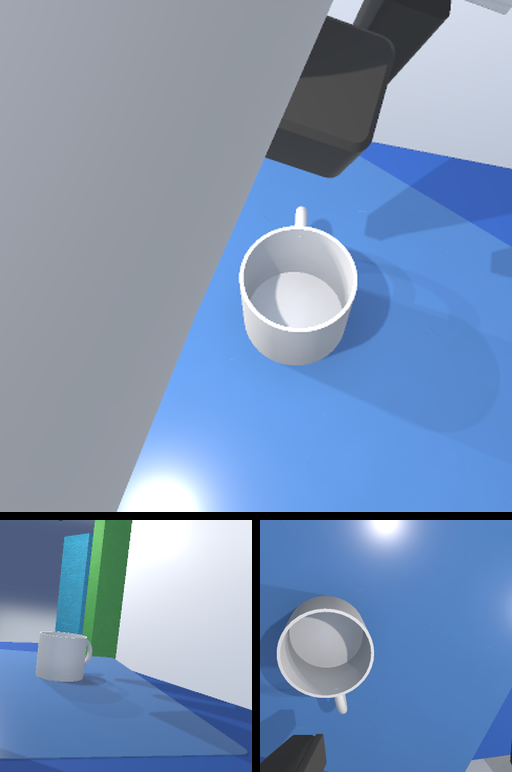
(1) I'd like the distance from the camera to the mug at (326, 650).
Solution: Its depth is about 38.6 cm.
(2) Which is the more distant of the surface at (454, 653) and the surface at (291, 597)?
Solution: Probably the surface at (454, 653).
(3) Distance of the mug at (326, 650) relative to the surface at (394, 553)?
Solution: They're about 14.0 cm apart.
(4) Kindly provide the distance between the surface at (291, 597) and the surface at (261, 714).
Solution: My estimate is 15.1 cm.
